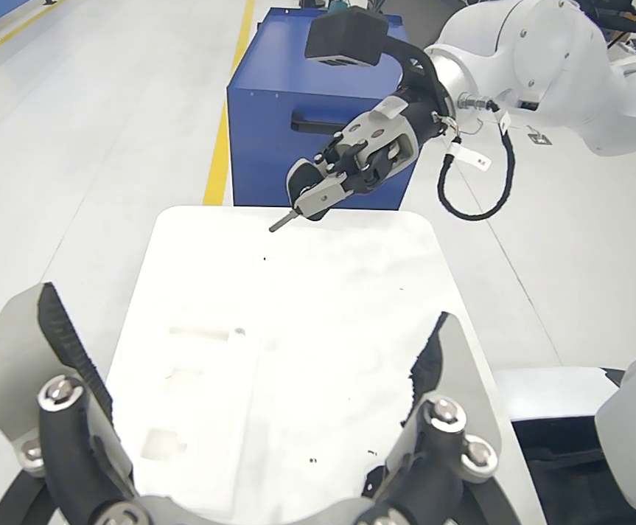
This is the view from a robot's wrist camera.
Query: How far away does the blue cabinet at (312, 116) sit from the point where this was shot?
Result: 0.736 m
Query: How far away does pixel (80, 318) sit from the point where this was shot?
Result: 1.173 m
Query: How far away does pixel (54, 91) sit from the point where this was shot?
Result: 2.357 m
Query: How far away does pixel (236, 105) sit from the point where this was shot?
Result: 0.720 m
